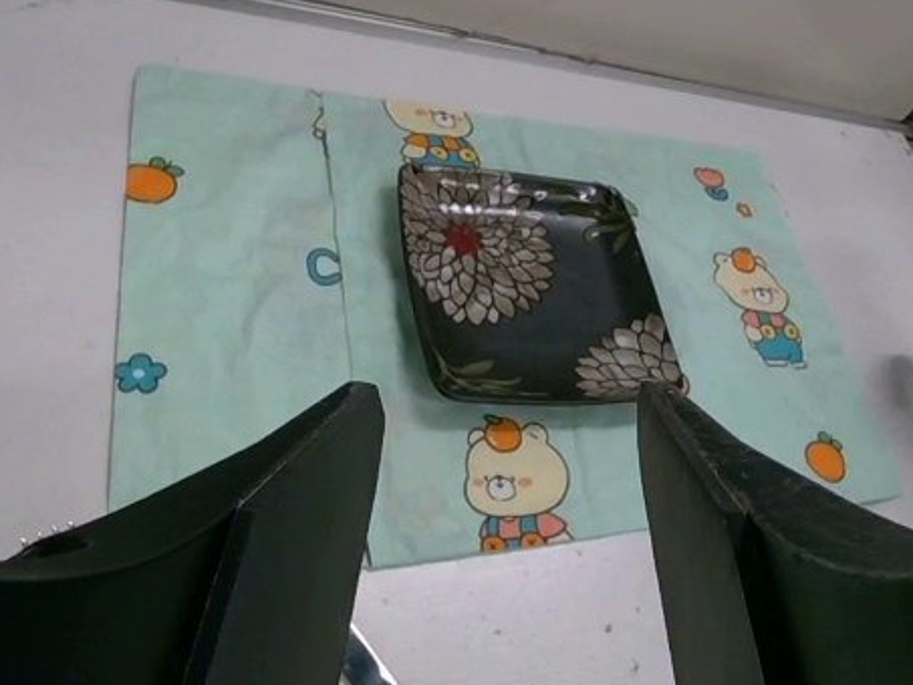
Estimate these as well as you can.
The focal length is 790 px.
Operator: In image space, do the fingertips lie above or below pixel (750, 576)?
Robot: Above
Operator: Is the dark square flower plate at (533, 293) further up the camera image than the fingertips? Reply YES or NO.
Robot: YES
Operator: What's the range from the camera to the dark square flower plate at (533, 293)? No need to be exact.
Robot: ~570 millimetres
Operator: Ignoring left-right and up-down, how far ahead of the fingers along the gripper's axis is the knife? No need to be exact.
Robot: ~28 millimetres
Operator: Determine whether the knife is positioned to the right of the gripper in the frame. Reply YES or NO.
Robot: NO
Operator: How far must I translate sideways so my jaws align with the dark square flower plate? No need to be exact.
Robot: Right 5 millimetres
